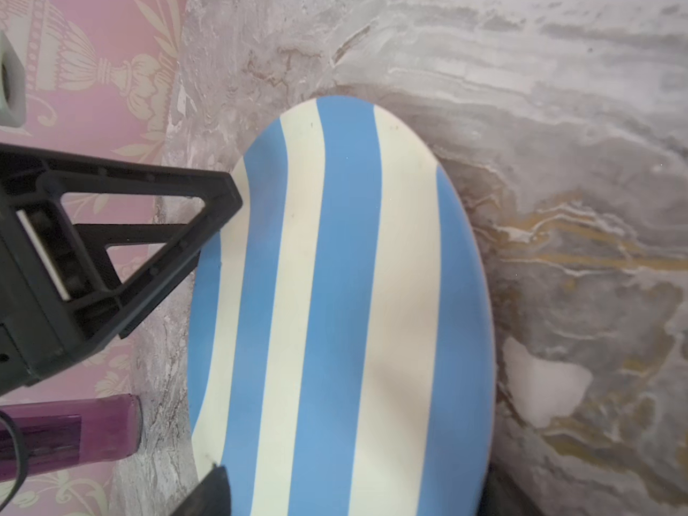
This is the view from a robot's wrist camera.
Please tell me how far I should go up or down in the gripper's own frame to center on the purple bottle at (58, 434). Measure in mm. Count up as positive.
-151
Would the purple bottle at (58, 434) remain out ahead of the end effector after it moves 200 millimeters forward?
No
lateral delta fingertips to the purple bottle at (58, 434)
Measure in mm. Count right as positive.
-238
